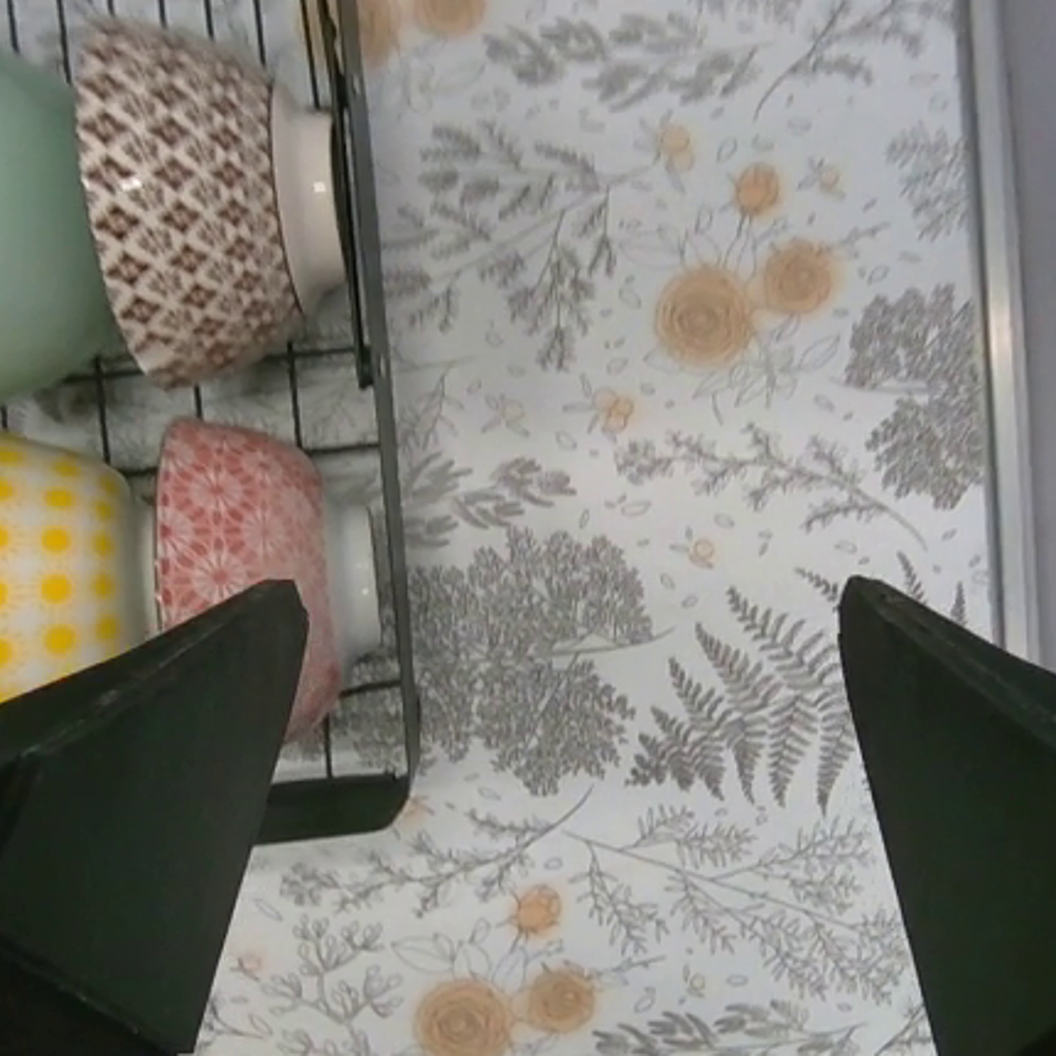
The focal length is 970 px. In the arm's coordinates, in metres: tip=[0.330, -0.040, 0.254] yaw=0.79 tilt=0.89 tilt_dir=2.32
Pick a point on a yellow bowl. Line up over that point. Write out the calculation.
Yellow bowl: at (25, 566)
Going straight down, the gripper lands at: (543, 536)
Error right in the picture ≈ -0.146 m
Error up in the picture ≈ -0.004 m
Picture right, in the arm's axes = (cos(yaw), sin(yaw)) = (cos(0.79), sin(0.79)) = (0.704, 0.710)
Picture up, in the arm's axes = (-sin(yaw), cos(yaw)) = (-0.710, 0.704)
Move = error right · picture right + error up · picture up = -0.146 · (0.704, 0.710) + (-0.004) · (-0.710, 0.704) = (-0.100, -0.106) m
New position = tip + move = (0.330, -0.040) + (-0.100, -0.106) = (0.230, -0.146) m
Length of the move = √((-0.100)² + (-0.106)²) = 0.146 m
Lined up before moving (within 0.02 m)? 0.146 ≥ 0.02, so no
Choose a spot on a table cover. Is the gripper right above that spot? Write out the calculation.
Table cover: at (725, 320)
Going straight down, the gripper lands at: (543, 536)
Error right in the picture ≈ 0.072 m
Error up in the picture ≈ 0.087 m
Picture right, in the arm's axes = (cos(yaw), sin(yaw)) = (cos(0.79), sin(0.79)) = (0.704, 0.710)
Picture up, in the arm's axes = (-sin(yaw), cos(yaw)) = (-0.710, 0.704)
Move = error right · picture right + error up · picture up = 0.072 · (0.704, 0.710) + 0.087 · (-0.710, 0.704) = (-0.011, 0.112) m
New position = tip + move = (0.330, -0.040) + (-0.011, 0.112) = (0.319, 0.072) m
Length of the move = √((-0.011)² + 0.112²) = 0.113 m
Lined up (within 0.02 m)? 0.113 ≥ 0.02, so no
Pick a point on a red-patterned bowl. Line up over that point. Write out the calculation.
Red-patterned bowl: at (246, 541)
Going straight down, the gripper lands at: (543, 536)
Error right in the picture ≈ -0.086 m
Error up in the picture ≈ 0.003 m
Picture right, in the arm's axes = (cos(yaw), sin(yaw)) = (cos(0.79), sin(0.79)) = (0.704, 0.710)
Picture up, in the arm's axes = (-sin(yaw), cos(yaw)) = (-0.710, 0.704)
Move = error right · picture right + error up · picture up = -0.086 · (0.704, 0.710) + 0.003 · (-0.710, 0.704) = (-0.063, -0.059) m
New position = tip + move = (0.330, -0.040) + (-0.063, -0.059) = (0.267, -0.099) m
Length of the move = √((-0.063)² + (-0.059)²) = 0.086 m
Lined up before moving (within 0.02 m)? 0.086 ≥ 0.02, so no
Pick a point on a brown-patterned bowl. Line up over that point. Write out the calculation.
Brown-patterned bowl: at (185, 197)
Going straight down, the gripper lands at: (543, 536)
Error right in the picture ≈ -0.101 m
Error up in the picture ≈ 0.097 m
Picture right, in the arm's axes = (cos(yaw), sin(yaw)) = (cos(0.79), sin(0.79)) = (0.704, 0.710)
Picture up, in the arm's axes = (-sin(yaw), cos(yaw)) = (-0.710, 0.704)
Move = error right · picture right + error up · picture up = -0.101 · (0.704, 0.710) + 0.097 · (-0.710, 0.704) = (-0.140, -0.003) m
New position = tip + move = (0.330, -0.040) + (-0.140, -0.003) = (0.190, -0.043) m
Length of the move = √((-0.140)² + (-0.003)²) = 0.140 m
Lined up before moving (within 0.02 m)? 0.140 ≥ 0.02, so no
